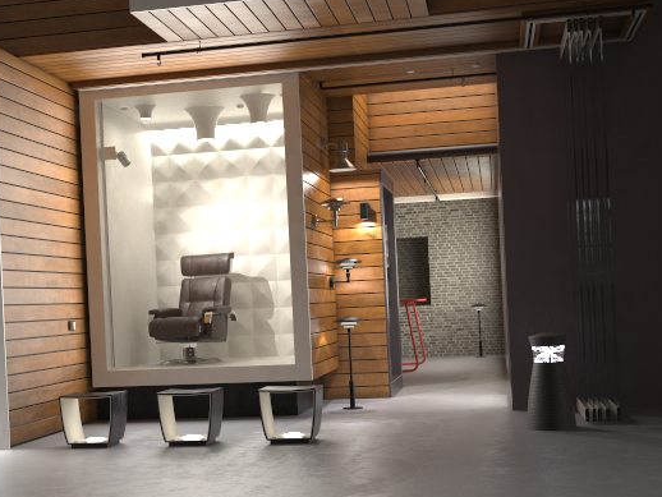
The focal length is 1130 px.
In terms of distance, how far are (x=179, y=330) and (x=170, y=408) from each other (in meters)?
2.28

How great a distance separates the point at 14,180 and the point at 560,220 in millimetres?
4503

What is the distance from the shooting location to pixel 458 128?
12.8m

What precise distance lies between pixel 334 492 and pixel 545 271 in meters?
4.36

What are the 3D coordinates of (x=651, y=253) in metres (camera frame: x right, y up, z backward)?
(2.63, -0.05, -9.57)

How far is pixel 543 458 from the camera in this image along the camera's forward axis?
6.82 m

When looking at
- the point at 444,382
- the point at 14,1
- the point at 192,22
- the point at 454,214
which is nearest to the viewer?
the point at 192,22

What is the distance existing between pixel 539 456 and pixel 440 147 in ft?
20.1

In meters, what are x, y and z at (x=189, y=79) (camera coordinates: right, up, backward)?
(-1.24, 1.47, -9.93)

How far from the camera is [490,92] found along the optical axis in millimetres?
12791

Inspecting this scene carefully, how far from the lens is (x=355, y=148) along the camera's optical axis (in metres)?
11.6

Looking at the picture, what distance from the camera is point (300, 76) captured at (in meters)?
10.1

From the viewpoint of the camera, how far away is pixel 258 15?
8184mm

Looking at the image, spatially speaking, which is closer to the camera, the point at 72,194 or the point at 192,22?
the point at 192,22

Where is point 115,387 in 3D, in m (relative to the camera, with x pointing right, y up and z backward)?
(-1.98, -1.28, -10.24)

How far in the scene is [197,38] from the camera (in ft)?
28.8

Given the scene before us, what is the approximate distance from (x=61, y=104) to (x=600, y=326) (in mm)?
4906

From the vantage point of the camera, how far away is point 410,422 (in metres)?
9.08

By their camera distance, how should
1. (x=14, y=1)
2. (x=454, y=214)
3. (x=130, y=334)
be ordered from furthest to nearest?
(x=454, y=214) → (x=130, y=334) → (x=14, y=1)

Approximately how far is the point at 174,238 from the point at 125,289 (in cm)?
119

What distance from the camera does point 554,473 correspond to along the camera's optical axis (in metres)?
6.23

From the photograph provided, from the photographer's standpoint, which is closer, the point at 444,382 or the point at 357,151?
the point at 357,151
